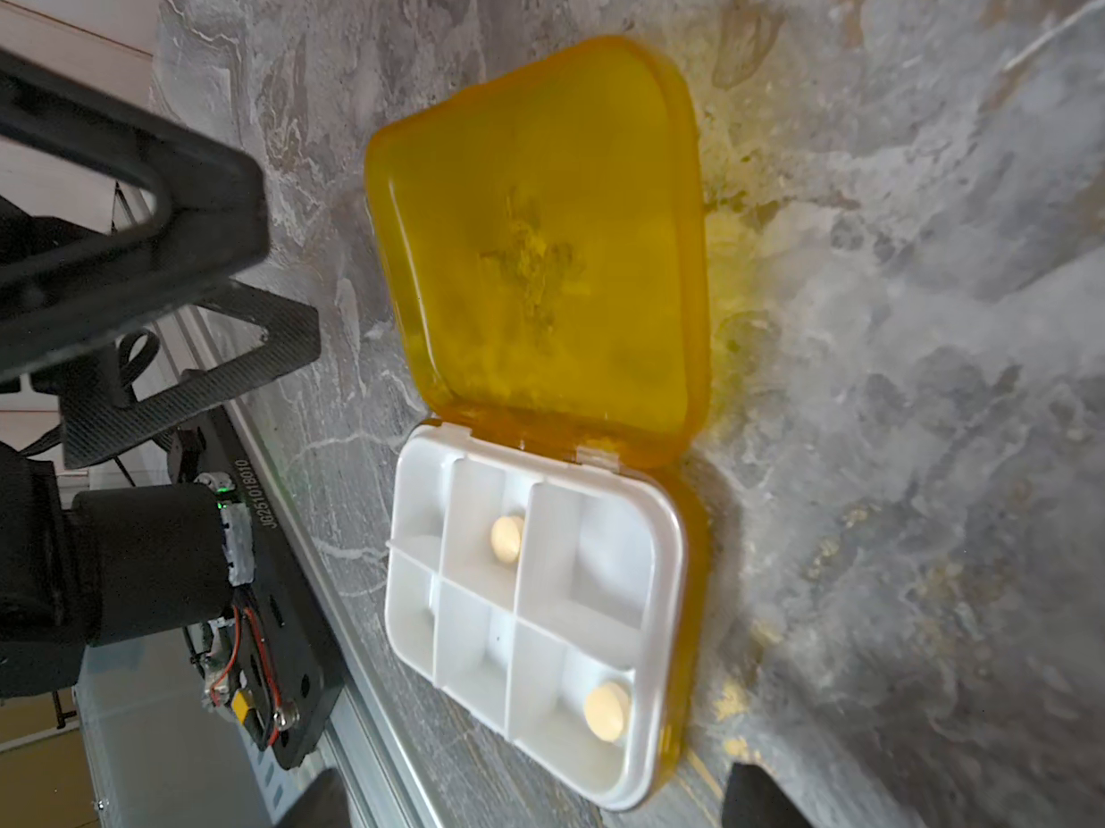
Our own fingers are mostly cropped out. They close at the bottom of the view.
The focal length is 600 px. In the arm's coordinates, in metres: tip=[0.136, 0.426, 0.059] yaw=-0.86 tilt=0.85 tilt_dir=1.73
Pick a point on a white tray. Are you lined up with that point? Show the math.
White tray: at (522, 634)
Spot straight below the gripper: (663, 729)
Offset right in the picture: about -0.033 m
Offset up in the picture: about 0.012 m
Picture right, in the arm's axes = (cos(yaw), sin(yaw)) = (cos(-0.86), sin(-0.86)) = (0.652, -0.758)
Picture up, in the arm's axes = (-sin(yaw), cos(yaw)) = (0.758, 0.652)
Move = offset right * picture right + offset up * picture up = -0.033 * (0.652, -0.758) + 0.012 * (0.758, 0.652) = (-0.012, 0.033) m
Goal = tip + move = (0.136, 0.426) + (-0.012, 0.033) = (0.124, 0.459) m
Distance to move = sqrt((-0.012)^2 + 0.033^2) = 0.035 m
Lined up (within 0.02 m)? 0.035 >= 0.02, so no
